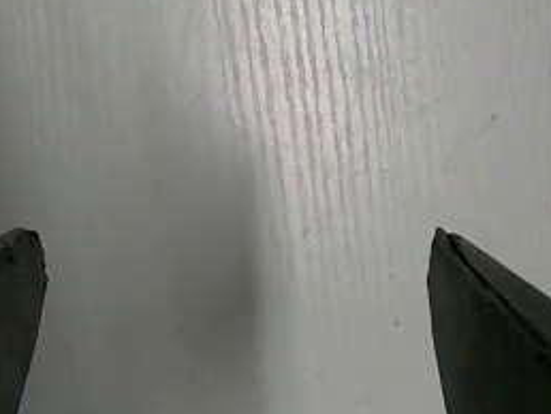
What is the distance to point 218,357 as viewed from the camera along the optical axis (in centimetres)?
23.5

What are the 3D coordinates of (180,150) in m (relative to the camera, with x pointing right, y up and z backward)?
(-0.025, 0.015, -0.224)

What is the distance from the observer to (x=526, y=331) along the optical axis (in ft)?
0.325

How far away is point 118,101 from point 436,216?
95 mm

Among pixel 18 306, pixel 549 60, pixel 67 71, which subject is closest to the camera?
pixel 18 306

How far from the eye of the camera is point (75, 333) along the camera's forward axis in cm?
22.7

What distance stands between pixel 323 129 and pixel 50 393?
0.103 metres

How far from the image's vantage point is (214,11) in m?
0.219

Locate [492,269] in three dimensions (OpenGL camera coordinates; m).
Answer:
(0.032, -0.009, -0.124)

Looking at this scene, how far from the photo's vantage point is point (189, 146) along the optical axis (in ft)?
0.735

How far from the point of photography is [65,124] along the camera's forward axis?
21.7 centimetres

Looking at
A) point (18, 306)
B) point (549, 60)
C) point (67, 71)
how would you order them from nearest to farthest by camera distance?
1. point (18, 306)
2. point (67, 71)
3. point (549, 60)

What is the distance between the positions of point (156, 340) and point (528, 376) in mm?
150

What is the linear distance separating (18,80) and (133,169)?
0.038 m

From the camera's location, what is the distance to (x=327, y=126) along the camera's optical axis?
23.0cm

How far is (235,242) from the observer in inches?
9.09

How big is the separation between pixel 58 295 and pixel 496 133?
130mm

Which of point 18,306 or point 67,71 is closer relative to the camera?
point 18,306

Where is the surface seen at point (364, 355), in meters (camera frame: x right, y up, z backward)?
(0.025, -0.042, -0.243)

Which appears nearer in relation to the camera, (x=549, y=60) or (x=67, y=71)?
(x=67, y=71)

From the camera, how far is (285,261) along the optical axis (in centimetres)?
23.4

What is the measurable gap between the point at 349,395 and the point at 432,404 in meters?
0.026
